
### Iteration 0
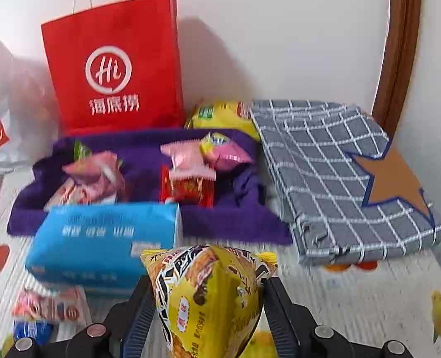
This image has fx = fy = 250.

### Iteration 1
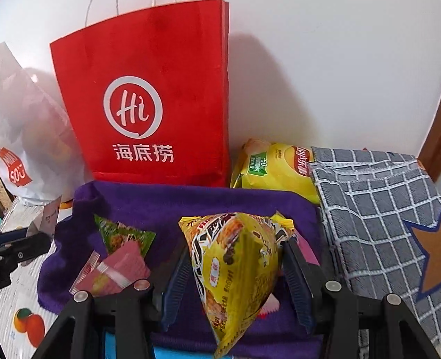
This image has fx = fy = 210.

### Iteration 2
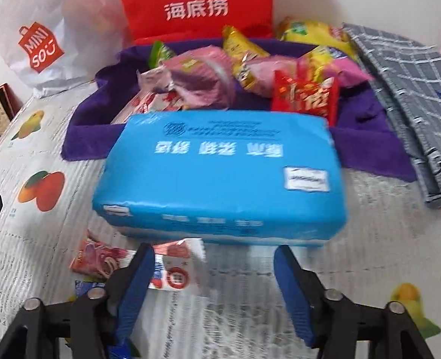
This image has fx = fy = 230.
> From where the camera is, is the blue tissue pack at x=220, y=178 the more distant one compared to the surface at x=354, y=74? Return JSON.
{"result": false}
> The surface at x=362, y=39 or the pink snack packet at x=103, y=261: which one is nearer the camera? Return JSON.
{"result": "pink snack packet at x=103, y=261"}
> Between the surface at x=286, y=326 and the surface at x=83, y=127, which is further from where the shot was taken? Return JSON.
{"result": "surface at x=83, y=127"}
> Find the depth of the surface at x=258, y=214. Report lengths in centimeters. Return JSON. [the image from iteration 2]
{"result_cm": 11.8}
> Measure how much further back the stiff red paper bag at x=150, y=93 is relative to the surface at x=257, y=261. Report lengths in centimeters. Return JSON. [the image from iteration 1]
{"result_cm": 13.2}
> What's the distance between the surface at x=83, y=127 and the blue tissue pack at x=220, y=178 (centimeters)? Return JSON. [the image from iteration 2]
{"result_cm": 16.8}
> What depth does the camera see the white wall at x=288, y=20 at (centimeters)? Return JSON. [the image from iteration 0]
{"result_cm": 43.4}
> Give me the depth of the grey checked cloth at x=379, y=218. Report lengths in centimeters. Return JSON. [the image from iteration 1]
{"result_cm": 24.6}
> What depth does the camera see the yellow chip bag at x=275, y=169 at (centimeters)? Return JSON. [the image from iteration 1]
{"result_cm": 30.9}
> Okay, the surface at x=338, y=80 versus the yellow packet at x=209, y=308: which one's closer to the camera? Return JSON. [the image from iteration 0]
{"result": "yellow packet at x=209, y=308"}
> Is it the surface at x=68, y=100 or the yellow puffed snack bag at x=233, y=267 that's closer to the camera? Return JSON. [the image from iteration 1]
{"result": "yellow puffed snack bag at x=233, y=267"}
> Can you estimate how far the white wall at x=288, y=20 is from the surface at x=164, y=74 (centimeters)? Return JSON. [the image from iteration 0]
{"result_cm": 28.1}
